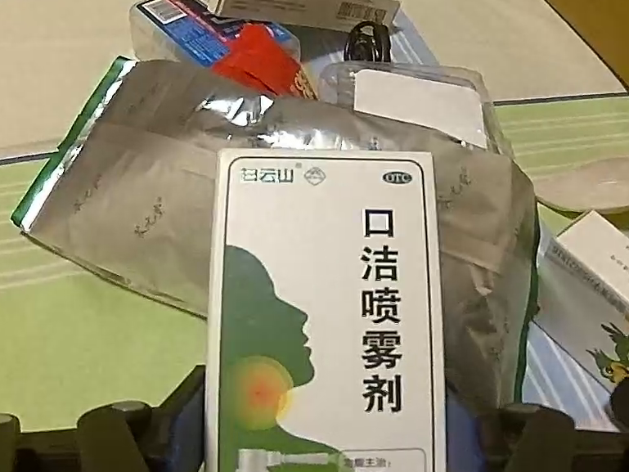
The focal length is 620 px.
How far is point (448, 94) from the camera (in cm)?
24.2
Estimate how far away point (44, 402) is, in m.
0.179
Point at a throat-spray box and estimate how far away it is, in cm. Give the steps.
Position in the image: (323, 297)
Edge pixels: (208, 348), (442, 348)
Size in the image = 442 - 208 = 234 px
Real size: about 4.7 cm
Depth = focal length * real size / size in the image = 620 * 4.7 / 234 = 12.5 cm
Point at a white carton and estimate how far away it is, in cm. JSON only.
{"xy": [614, 307], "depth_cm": 18.3}
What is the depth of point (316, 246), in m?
0.129
